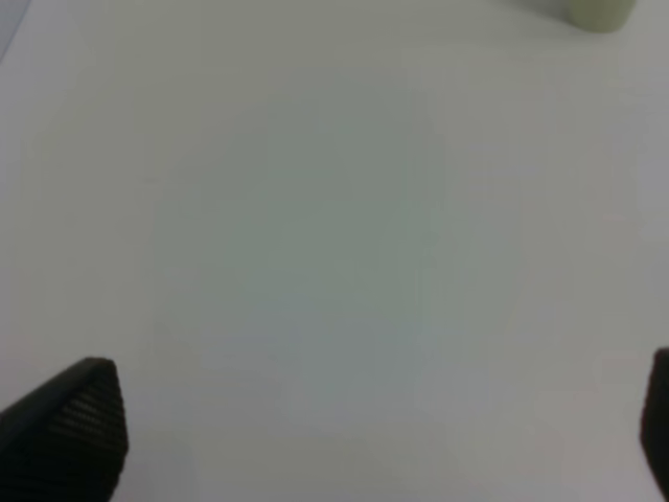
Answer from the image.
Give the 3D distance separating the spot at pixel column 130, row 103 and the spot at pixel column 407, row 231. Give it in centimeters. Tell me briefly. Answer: 19 centimeters or so.
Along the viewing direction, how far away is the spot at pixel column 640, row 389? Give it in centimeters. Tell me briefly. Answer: Roughly 28 centimeters.
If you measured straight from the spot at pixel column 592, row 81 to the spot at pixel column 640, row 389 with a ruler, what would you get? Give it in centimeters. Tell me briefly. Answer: Around 21 centimeters.
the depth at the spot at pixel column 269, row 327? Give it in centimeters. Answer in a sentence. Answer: It's about 30 centimeters away.
